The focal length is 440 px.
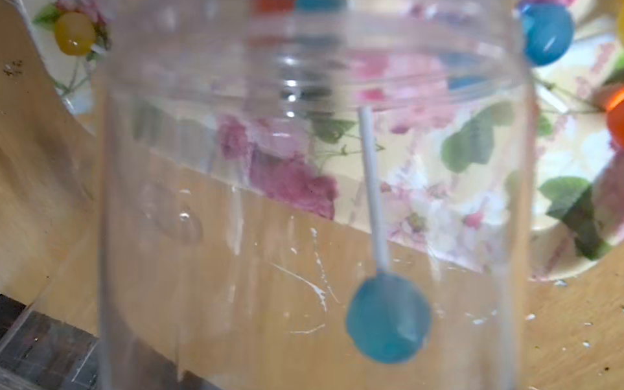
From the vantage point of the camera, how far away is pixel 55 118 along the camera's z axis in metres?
0.206

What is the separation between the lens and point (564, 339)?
21.2cm

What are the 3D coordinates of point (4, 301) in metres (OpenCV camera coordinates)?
(-0.432, 0.141, 0.596)

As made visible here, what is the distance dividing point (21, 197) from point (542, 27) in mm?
307

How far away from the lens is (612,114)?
0.399 feet

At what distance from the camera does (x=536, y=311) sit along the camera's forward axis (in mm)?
203

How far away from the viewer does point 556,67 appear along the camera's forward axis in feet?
0.386

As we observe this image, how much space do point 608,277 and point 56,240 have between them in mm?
338

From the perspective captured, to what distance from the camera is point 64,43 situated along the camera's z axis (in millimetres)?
151

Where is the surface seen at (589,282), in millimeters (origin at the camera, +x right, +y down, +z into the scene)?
(112, 33, 180)

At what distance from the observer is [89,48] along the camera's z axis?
0.497 feet

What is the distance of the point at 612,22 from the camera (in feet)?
0.348

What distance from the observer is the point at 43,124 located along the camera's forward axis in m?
0.213

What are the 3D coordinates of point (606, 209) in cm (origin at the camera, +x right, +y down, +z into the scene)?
(9.4, 0.4, 14.3)
